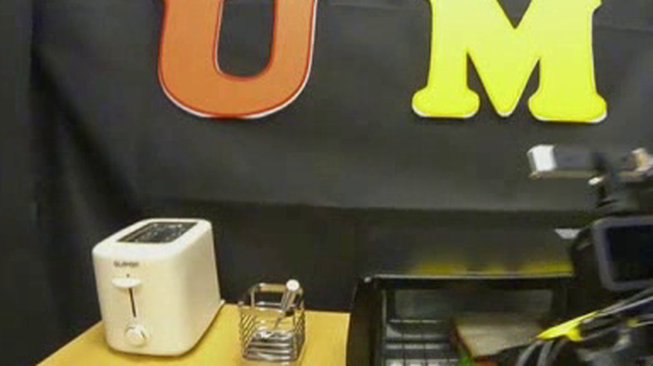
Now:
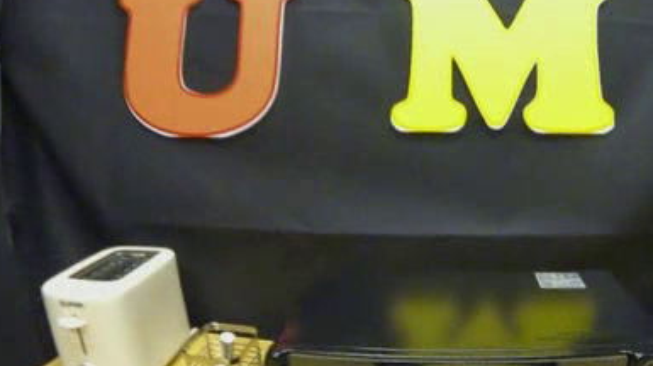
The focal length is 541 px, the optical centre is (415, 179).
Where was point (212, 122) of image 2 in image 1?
[245, 104]
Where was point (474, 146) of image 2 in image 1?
[485, 131]
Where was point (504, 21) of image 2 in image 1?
[512, 21]
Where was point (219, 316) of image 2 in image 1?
[259, 281]
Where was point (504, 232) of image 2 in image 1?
[511, 208]
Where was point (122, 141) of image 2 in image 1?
[154, 120]
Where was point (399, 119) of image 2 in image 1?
[419, 105]
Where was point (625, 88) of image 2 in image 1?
[614, 84]
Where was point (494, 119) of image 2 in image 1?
[503, 107]
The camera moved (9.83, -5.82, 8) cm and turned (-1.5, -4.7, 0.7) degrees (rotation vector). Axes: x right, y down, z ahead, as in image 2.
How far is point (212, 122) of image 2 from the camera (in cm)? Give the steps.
Match in image 1: (245, 104)
Lens distortion: too large to triangulate
Depth by eye: about 75.8 cm
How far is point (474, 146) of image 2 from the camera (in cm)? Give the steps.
Match in image 1: (485, 131)
Lens distortion: too large to triangulate
Depth by eye: about 75.3 cm
